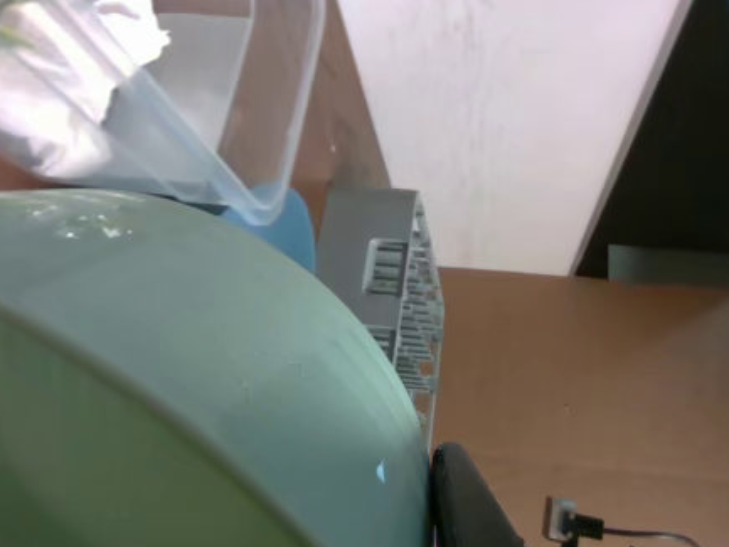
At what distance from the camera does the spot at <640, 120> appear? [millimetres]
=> About 706 mm.
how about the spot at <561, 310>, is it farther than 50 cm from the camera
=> Yes.
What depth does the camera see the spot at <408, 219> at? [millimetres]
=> About 598 mm.
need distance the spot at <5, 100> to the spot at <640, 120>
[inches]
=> About 28.6 in.
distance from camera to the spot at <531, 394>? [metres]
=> About 1.118 m.
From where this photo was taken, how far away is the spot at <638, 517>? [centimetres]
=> About 99.3 cm.
